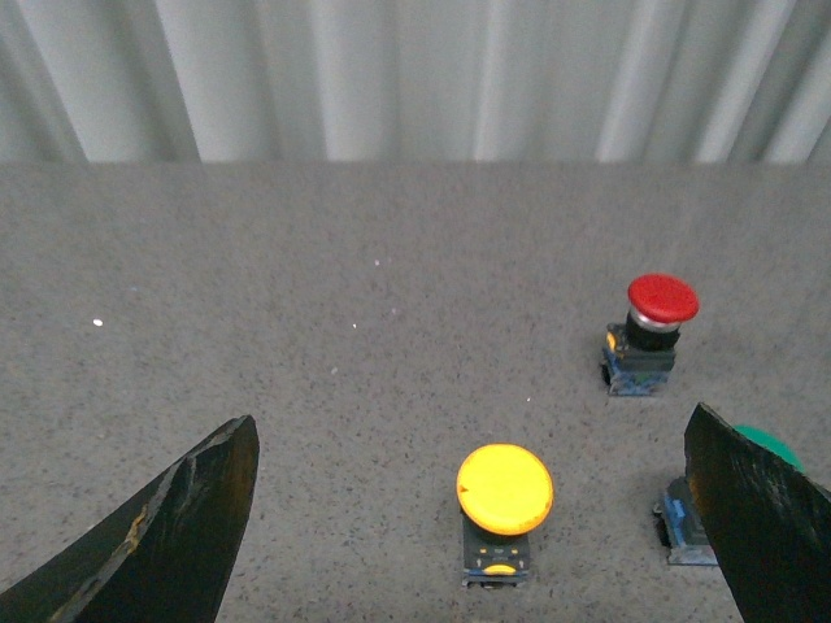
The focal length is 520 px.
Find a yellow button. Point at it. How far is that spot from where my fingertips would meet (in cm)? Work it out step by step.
Where the fingertips would meet: pixel (460, 428), depth ≈ 10.2 cm
Yellow button: pixel (503, 483), depth ≈ 20.6 cm
Ahead = object depth - fingertip depth = 20.6 - 10.2 = 10.4 cm
Right of the fingertips ≈ 2.6 cm
Down from the fingertips ≈ 4.4 cm
Total distance = sqrt(ahead^2 + right^2 + down^2) = sqrt(10.4^2 + 2.6^2 + 4.4^2) = 11.6 cm
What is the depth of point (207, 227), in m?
0.48
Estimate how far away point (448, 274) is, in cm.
42.2
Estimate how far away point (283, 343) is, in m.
0.36
